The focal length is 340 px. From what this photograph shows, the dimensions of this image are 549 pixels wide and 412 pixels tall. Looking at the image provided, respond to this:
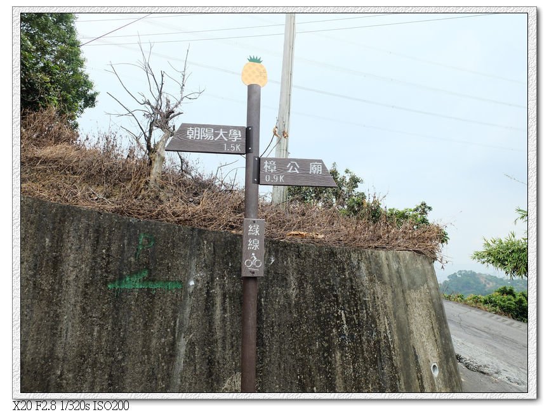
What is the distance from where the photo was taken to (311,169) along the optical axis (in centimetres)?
300

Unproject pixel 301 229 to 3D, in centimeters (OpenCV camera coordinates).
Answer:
(35, 30, 435)

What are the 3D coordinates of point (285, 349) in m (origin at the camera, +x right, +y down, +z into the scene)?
(0.11, 1.50, 3.57)

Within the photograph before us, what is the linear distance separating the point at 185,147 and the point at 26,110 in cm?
499

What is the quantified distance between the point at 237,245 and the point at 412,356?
94.7 inches

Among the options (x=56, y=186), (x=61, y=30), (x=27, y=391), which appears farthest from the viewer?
(x=61, y=30)

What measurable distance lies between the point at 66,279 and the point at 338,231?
10.3 feet

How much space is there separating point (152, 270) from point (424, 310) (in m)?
3.30

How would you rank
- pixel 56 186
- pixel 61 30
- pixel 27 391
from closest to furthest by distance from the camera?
1. pixel 27 391
2. pixel 56 186
3. pixel 61 30

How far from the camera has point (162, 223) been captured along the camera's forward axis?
12.1 ft

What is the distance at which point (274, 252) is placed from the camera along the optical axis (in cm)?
385

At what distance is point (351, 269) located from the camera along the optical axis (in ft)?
13.2

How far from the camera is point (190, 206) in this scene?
4.17 metres

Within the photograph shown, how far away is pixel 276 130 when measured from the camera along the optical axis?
5.27 meters

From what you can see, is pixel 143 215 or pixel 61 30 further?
pixel 61 30

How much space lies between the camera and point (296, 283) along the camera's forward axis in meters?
3.80

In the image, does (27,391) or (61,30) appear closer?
(27,391)

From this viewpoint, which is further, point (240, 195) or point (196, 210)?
point (240, 195)

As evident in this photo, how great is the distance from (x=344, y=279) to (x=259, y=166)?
181 centimetres

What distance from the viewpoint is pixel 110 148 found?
571 cm

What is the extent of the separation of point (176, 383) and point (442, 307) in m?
3.45

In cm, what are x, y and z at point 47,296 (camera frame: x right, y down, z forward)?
(-217, 87, 326)

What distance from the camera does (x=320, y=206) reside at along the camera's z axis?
5352 millimetres
